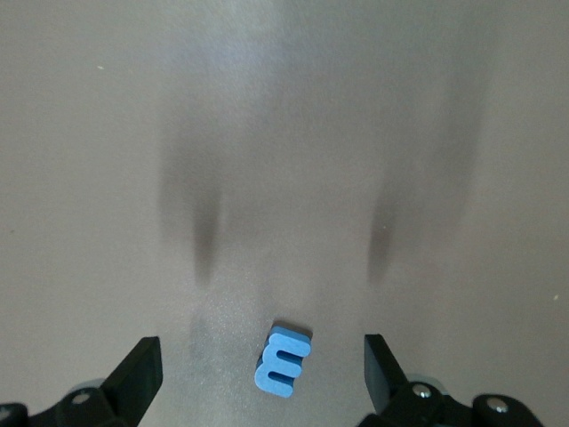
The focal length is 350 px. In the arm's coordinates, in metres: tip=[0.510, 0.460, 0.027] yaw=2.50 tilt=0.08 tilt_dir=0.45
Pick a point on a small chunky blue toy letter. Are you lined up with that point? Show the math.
Small chunky blue toy letter: pixel (279, 365)
Going straight down, the gripper lands at: (269, 309)
Offset right in the image: about 0.006 m
Offset up in the image: about -0.028 m
Image right, in the arm's axes = (cos(yaw), sin(yaw)) = (cos(2.50), sin(2.50)) = (-0.801, 0.598)
Image up, in the arm's axes = (-sin(yaw), cos(yaw)) = (-0.598, -0.801)
Move = offset right * image right + offset up * image up = 0.006 * (-0.801, 0.598) + (-0.028) * (-0.598, -0.801) = (0.012, 0.026) m
Goal = tip + move = (0.510, 0.460) + (0.012, 0.026) = (0.522, 0.486) m
Distance to move = sqrt(0.012^2 + 0.026^2) = 0.029 m
Lined up (within 0.02 m)? 0.029 >= 0.02, so no
